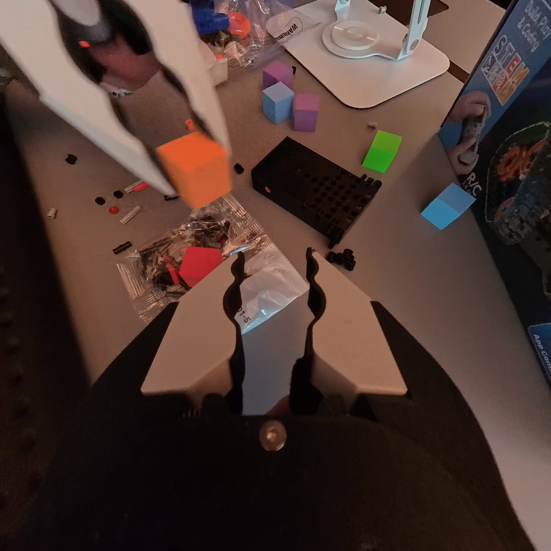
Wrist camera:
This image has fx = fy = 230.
the spot at (87, 31) depth estimate:
12.5 cm
nearer item, the spot at (498, 364) vs the spot at (69, 228):
the spot at (498, 364)
distance camera to the spot at (222, 156):
12.1 cm
the spot at (267, 392) distance to camera:
17.4 cm
depth at the spot at (271, 377):
17.7 cm
the spot at (512, 451) camera depth:
15.9 cm
